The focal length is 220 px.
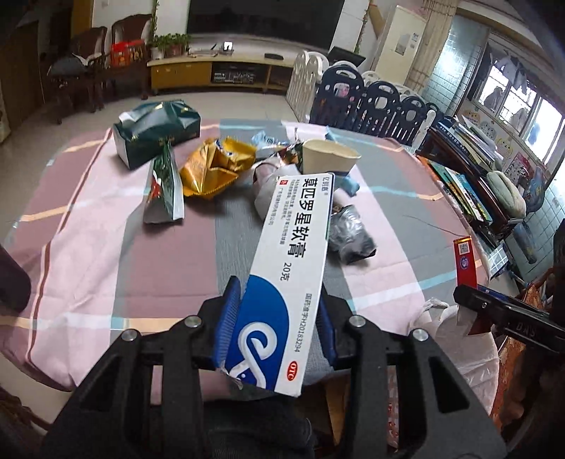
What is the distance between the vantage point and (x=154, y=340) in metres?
0.07

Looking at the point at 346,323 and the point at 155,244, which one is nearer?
the point at 346,323

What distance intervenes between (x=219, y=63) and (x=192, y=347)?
238.6 centimetres

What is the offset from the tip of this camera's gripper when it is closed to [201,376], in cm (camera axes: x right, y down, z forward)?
(-7.4, 11.9, 4.4)

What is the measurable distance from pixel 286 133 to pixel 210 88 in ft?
6.80

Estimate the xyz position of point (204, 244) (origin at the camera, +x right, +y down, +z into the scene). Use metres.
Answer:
(-0.091, 0.022, 0.276)

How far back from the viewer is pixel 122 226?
26.2cm

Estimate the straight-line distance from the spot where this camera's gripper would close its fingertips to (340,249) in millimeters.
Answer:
185

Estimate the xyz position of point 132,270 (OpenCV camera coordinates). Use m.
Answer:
(-0.178, 0.055, 0.228)

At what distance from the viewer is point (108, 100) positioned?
1.64m

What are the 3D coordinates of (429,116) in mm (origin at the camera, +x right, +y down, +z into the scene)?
(1521, -1078, 1504)

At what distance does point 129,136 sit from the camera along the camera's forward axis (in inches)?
11.64

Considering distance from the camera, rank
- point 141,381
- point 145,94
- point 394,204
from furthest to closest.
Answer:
point 145,94 > point 394,204 > point 141,381

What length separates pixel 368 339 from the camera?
6.3 cm

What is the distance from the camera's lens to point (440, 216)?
43.2 cm

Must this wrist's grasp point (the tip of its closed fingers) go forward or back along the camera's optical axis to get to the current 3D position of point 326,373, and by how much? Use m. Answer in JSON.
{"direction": "forward", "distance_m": 0.069}

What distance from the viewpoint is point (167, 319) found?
0.674 feet

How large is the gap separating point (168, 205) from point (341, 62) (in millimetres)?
2408

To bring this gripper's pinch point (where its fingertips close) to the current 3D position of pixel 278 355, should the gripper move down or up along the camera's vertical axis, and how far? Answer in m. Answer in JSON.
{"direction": "down", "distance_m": 0.020}

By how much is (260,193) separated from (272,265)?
21.7 cm

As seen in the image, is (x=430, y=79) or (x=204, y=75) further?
(x=430, y=79)

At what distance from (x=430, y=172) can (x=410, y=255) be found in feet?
1.31

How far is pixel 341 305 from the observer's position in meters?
0.09

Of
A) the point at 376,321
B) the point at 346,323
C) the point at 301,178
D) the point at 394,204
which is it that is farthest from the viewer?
the point at 394,204

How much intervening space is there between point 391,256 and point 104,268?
0.43 m

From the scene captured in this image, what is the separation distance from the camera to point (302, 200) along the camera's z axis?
0.13 metres

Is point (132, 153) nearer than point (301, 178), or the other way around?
point (301, 178)
